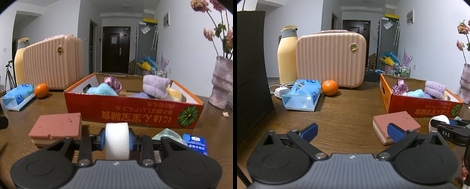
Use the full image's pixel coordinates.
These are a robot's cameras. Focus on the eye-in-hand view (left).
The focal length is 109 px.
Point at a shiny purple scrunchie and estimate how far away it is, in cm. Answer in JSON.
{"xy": [113, 83], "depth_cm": 35.6}
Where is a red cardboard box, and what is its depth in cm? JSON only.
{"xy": [131, 115], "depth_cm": 22.6}
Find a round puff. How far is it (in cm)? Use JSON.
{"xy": [117, 141], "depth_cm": 11.5}
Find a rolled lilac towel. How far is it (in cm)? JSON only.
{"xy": [156, 86], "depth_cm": 25.1}
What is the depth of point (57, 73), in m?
0.38
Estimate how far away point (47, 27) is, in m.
1.98
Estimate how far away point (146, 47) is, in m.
2.52
